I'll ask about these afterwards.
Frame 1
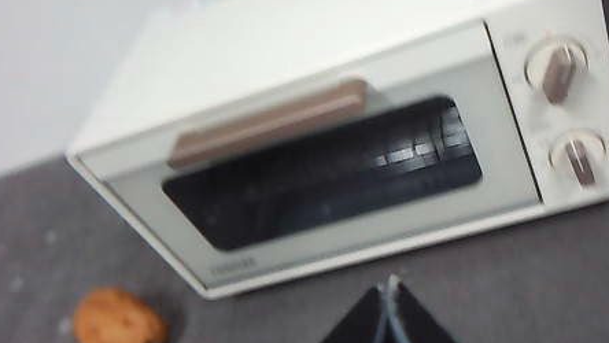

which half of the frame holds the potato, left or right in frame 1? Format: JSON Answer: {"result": "left"}
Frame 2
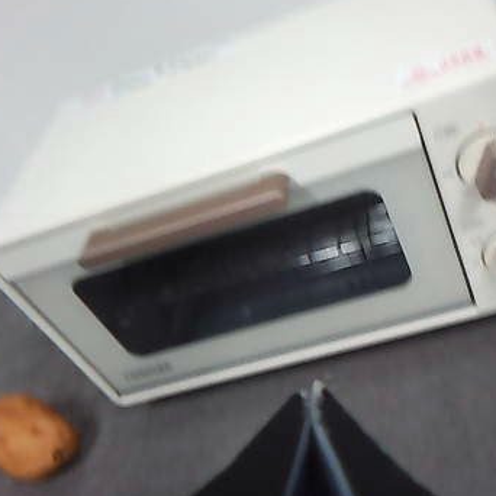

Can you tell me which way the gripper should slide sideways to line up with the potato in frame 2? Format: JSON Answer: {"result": "left"}
